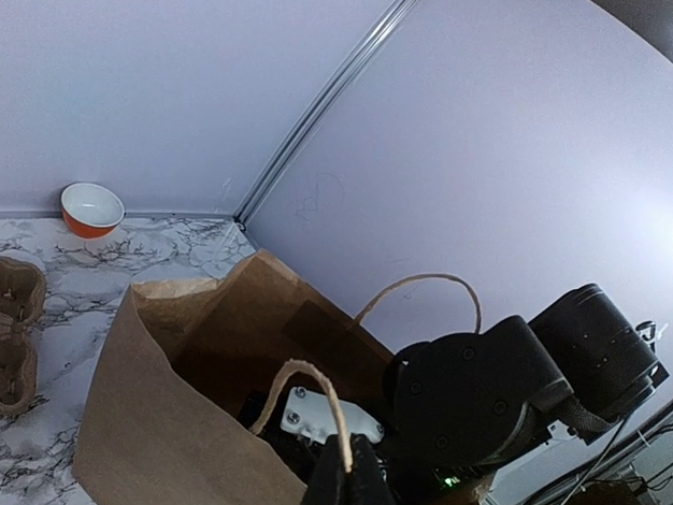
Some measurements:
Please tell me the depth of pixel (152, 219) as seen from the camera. Roughly 682 mm
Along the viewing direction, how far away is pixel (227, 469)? Roughly 156 mm
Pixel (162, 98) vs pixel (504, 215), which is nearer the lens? Pixel (162, 98)
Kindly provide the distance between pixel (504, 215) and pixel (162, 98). Roughly 658 mm
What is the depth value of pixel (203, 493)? Roughly 167 mm
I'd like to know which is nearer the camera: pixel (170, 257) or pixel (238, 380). Pixel (238, 380)
